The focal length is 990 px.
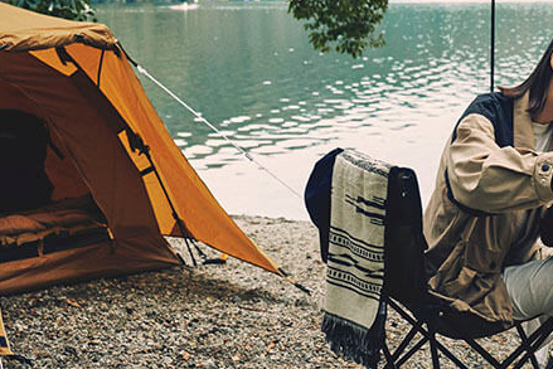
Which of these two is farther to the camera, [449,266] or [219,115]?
[219,115]

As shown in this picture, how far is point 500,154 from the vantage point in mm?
3050

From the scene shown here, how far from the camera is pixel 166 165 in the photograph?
6.15 metres

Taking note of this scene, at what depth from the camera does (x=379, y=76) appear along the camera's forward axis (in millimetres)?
32741

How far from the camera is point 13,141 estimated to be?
20.3 ft

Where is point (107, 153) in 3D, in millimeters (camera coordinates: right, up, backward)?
(-1028, 198, -6221)

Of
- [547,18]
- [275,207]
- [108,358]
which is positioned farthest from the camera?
[547,18]

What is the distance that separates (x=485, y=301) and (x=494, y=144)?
577 mm

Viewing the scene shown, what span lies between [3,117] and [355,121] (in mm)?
16140

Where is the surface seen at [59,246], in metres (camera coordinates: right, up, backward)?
(-1.24, -0.35, -5.91)

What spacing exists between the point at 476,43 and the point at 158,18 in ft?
95.9

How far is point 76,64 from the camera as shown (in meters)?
5.93

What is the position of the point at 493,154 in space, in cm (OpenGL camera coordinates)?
(68, 9, -306)

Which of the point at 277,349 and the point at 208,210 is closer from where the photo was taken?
the point at 277,349

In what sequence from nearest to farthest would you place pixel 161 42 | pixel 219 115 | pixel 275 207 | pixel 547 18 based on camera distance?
pixel 275 207 < pixel 219 115 < pixel 161 42 < pixel 547 18

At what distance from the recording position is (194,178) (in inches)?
240

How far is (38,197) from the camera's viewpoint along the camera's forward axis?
20.5 feet

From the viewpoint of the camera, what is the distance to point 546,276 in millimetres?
3292

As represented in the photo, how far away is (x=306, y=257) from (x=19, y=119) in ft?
7.42

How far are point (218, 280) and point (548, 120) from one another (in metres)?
3.02

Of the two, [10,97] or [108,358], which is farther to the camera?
[10,97]

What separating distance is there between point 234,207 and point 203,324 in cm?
823

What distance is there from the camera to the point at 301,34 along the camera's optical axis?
180ft
